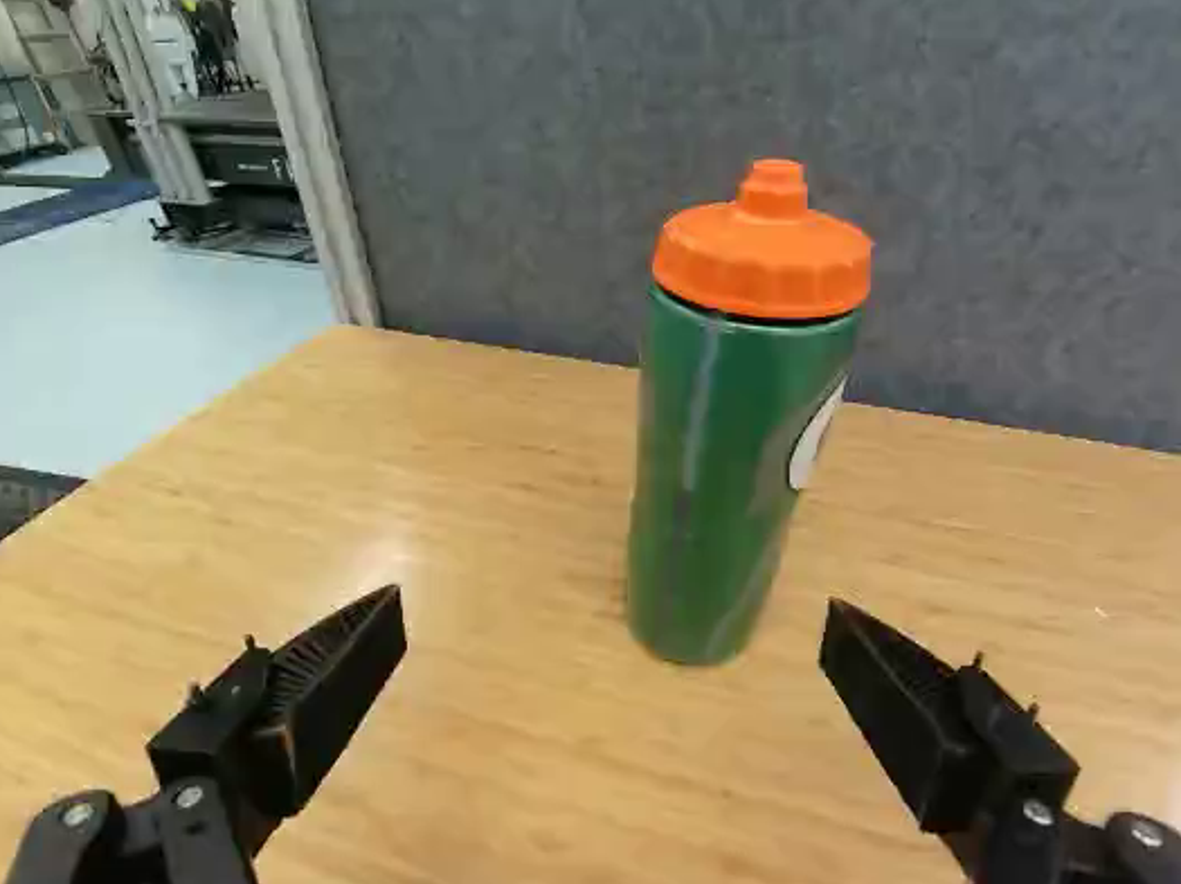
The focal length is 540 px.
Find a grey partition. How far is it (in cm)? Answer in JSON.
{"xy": [952, 172], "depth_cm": 37.8}
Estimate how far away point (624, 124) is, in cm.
41.2
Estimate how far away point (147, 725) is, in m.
0.242
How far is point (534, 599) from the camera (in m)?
0.304
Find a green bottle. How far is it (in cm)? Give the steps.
Position in the image: (725, 464)
Edges: (640, 402), (828, 422)
Span in pixels = √((828 − 640)² + (422 − 402)²) = 189 px
Physical span ≈ 6.6 cm
Depth = focal length × physical span / span in pixels = 540 × 6.6 / 189 = 18.9 cm
